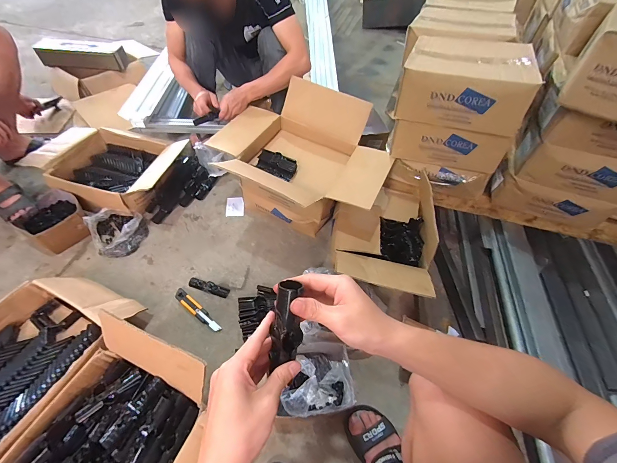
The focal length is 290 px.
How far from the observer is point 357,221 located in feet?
3.032

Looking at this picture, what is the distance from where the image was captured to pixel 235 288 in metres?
0.910

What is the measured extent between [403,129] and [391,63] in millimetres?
1264

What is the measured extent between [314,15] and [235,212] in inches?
57.82

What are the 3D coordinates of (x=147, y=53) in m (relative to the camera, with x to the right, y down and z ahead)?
(-0.908, -1.007, 1.610)

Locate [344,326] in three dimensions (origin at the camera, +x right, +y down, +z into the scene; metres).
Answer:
(0.041, 0.107, 0.324)

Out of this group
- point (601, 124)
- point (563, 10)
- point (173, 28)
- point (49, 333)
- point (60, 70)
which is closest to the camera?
point (601, 124)

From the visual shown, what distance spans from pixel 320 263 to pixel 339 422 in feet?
1.473

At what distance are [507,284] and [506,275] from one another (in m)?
0.032

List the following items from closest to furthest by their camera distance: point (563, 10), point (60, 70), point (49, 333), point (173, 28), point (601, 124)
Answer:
1. point (601, 124)
2. point (49, 333)
3. point (563, 10)
4. point (173, 28)
5. point (60, 70)

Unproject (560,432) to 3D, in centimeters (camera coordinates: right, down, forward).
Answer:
(27.5, 22.0, 31.2)

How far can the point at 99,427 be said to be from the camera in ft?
1.934

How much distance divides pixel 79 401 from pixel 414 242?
0.943 metres

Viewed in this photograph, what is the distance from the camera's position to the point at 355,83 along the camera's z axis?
5.519 feet

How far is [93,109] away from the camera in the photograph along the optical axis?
132.8 cm

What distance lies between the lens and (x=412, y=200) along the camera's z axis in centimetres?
99.0

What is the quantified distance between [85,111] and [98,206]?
656 mm

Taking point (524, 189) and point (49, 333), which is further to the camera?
point (524, 189)

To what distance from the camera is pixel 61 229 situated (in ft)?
3.085

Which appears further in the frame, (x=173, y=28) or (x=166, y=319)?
(x=173, y=28)

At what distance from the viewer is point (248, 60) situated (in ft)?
3.956

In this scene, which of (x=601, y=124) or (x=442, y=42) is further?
(x=442, y=42)

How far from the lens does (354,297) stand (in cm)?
33.7
